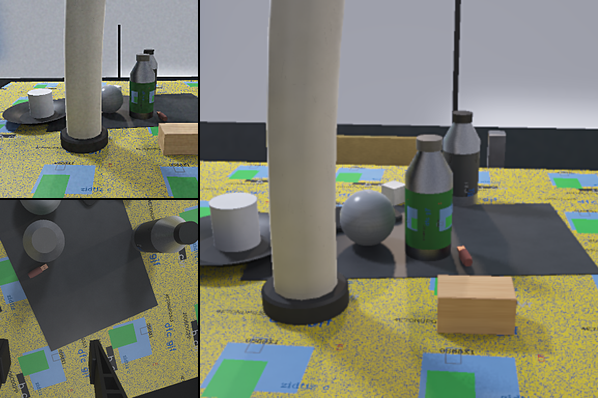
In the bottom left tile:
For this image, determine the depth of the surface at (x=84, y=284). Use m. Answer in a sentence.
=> From the viewpoint of this photo, the surface at (x=84, y=284) is 0.44 meters away.
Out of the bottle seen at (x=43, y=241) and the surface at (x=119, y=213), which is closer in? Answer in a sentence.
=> The nearer to the camera, of the bottle seen at (x=43, y=241) and the surface at (x=119, y=213), is the bottle seen at (x=43, y=241).
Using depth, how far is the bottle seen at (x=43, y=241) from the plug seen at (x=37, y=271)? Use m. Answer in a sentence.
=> The bottle seen at (x=43, y=241) and the plug seen at (x=37, y=271) are 0.14 meters apart.
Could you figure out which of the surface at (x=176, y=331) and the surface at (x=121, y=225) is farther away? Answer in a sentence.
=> Of the pair the surface at (x=176, y=331) and the surface at (x=121, y=225), the one farther out is the surface at (x=176, y=331).
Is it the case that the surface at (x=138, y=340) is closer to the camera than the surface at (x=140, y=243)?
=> Nope.
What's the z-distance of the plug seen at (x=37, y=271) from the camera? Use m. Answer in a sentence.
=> By my estimate, the plug seen at (x=37, y=271) is 0.40 meters from the camera.
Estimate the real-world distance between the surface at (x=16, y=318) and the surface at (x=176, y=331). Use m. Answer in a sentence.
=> The surface at (x=16, y=318) and the surface at (x=176, y=331) are 0.32 meters apart.
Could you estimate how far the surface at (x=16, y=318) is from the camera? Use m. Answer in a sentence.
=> Measured from the camera, the surface at (x=16, y=318) is 0.42 meters away.
